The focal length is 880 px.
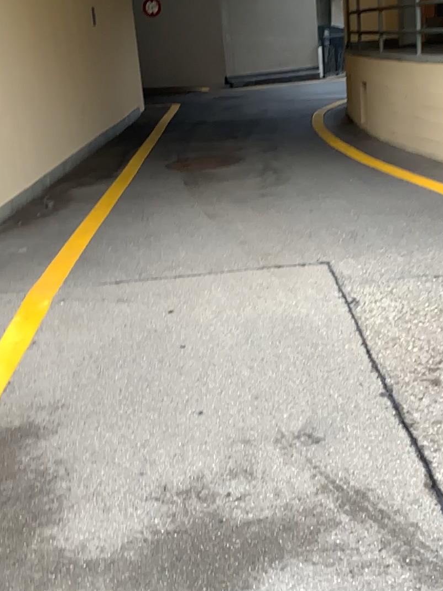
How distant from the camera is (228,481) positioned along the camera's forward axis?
300 cm

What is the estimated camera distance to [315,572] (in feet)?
8.15

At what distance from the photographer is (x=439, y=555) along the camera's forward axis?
97.4 inches

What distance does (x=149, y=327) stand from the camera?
172 inches

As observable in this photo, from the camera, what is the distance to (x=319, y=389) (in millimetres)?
3557

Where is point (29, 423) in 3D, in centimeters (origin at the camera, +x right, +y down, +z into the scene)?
(-76, 50, 356)

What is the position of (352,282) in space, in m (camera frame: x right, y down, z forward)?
(0.70, -0.07, 4.65)

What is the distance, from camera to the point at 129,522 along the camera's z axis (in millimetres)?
2833

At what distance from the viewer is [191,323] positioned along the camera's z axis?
435 cm

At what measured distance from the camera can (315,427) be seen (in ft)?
10.8

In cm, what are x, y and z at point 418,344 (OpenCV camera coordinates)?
(87, 22, 384)

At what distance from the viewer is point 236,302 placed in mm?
4546
